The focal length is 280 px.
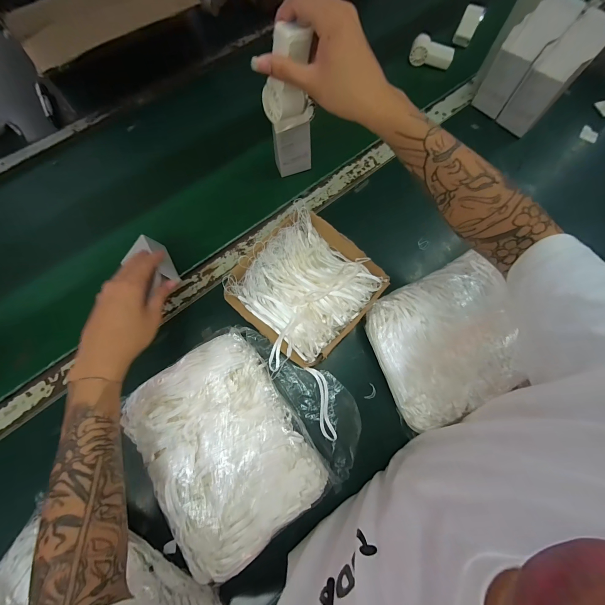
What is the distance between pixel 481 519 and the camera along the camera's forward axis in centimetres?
20.4

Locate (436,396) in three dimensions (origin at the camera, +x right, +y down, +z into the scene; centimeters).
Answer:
(19.2, 13.4, 39.6)

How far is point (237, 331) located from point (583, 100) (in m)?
0.886

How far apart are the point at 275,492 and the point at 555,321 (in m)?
0.355

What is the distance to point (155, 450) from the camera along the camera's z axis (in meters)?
0.356

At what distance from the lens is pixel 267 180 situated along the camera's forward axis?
0.639 metres

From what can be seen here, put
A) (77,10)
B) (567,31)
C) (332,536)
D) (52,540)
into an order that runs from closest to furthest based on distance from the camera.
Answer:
(52,540), (332,536), (567,31), (77,10)

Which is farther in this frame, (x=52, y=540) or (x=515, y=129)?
(x=515, y=129)

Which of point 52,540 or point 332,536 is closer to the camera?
point 52,540

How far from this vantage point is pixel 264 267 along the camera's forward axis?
44.2 cm

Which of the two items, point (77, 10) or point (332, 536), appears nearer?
point (332, 536)

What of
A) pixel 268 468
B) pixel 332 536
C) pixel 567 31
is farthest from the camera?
pixel 567 31

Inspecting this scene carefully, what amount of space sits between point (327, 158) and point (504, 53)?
355 millimetres

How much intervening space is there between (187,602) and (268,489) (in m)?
0.151

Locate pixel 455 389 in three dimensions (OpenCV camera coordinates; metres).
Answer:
(0.222, 0.126, 0.404)

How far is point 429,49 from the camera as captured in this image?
24.05 inches

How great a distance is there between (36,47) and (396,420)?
89.7cm

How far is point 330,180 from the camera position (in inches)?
21.09

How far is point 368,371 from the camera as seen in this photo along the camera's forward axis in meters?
0.435

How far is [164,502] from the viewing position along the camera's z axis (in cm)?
34.2

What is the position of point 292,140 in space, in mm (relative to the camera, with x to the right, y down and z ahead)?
(-18, -285, 489)

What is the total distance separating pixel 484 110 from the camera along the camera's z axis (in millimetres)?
579

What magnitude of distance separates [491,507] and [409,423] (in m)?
0.200
